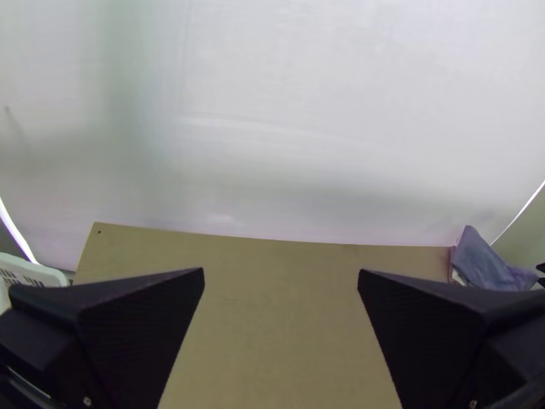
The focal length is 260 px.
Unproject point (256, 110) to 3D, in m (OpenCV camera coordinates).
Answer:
(-0.027, -0.162, 0.430)

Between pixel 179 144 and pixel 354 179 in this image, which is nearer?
pixel 179 144

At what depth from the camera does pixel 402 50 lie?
13.92 inches

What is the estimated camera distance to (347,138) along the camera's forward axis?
0.489 meters

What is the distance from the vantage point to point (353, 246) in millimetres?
602

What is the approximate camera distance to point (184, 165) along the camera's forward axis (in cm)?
49.5

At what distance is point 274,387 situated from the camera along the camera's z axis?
0.351 metres

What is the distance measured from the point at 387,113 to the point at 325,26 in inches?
8.33

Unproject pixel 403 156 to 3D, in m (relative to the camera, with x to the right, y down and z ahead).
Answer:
(0.296, -0.110, 0.532)

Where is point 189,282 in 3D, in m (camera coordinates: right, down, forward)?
(-0.031, 0.029, 0.091)

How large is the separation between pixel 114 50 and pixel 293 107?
32.2 cm

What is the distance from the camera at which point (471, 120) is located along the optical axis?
46.2 cm

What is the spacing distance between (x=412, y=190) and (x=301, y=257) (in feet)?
1.133

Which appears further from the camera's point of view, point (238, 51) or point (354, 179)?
point (354, 179)

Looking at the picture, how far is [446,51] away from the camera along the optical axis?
34.5cm

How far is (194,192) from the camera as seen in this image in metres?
0.546

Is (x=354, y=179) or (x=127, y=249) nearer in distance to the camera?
(x=127, y=249)

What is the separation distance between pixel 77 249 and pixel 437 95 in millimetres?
1020

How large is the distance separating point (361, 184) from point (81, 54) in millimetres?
631

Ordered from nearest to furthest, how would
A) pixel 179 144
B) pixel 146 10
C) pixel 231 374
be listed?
pixel 146 10
pixel 231 374
pixel 179 144

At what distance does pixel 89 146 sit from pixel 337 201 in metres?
0.565

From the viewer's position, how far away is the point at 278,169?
20.86 inches

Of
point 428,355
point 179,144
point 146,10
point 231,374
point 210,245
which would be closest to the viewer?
point 428,355
